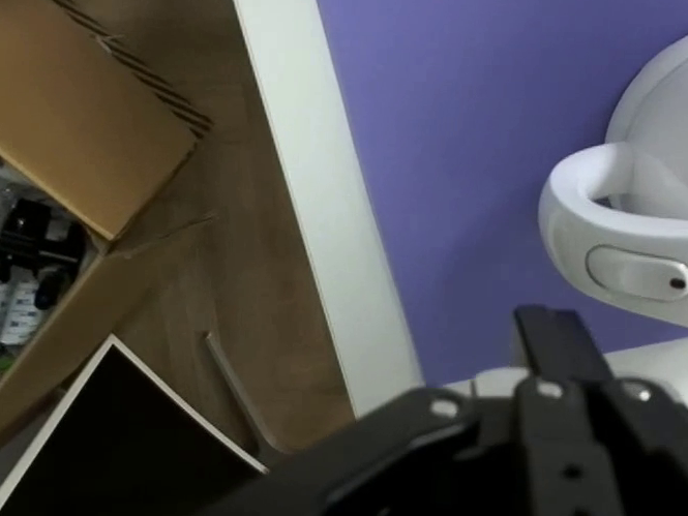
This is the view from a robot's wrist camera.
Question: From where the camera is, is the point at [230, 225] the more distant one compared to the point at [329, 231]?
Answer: Yes

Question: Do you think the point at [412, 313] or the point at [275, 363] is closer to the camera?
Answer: The point at [412, 313]

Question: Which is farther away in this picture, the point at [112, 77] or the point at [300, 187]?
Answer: The point at [112, 77]

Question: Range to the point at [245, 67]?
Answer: 1.138 m

